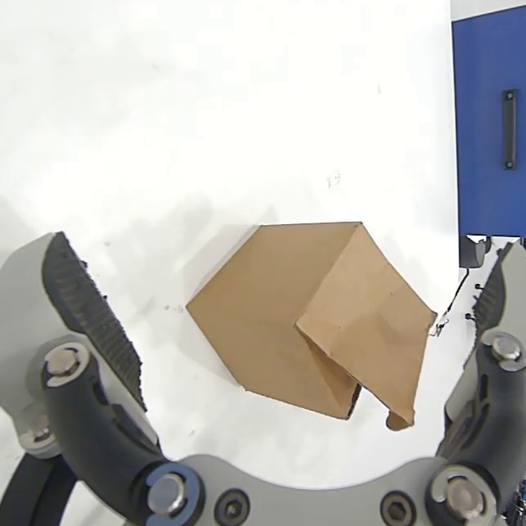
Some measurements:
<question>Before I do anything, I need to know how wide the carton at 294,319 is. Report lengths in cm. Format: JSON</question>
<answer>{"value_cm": 14.0}</answer>
